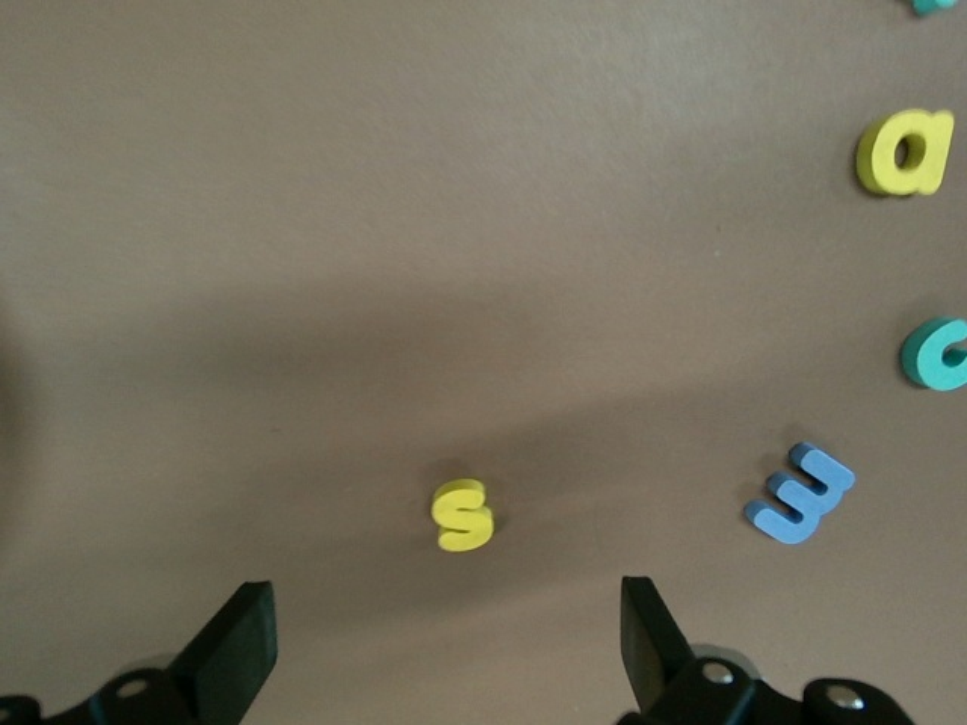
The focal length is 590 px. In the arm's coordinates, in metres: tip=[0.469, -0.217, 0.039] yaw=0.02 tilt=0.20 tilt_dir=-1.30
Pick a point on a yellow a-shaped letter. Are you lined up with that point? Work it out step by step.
Yellow a-shaped letter: at (925, 129)
Going straight down, the gripper lands at: (452, 512)
Gap right in the picture: about 0.152 m
Gap up in the picture: about 0.123 m
Picture right, in the arm's axes = (cos(yaw), sin(yaw)) = (cos(0.02), sin(0.02)) = (1.000, 0.020)
Picture up, in the arm's axes = (-sin(yaw), cos(yaw)) = (-0.020, 1.000)
Move = gap right * picture right + gap up * picture up = 0.152 * (1.000, 0.020) + 0.123 * (-0.020, 1.000) = (0.150, 0.126) m
New position = tip + move = (0.469, -0.217) + (0.150, 0.126) = (0.619, -0.091) m
Distance to move = sqrt(0.150^2 + 0.126^2) = 0.196 m
Lined up (within 0.02 m)? 0.196 >= 0.02, so no
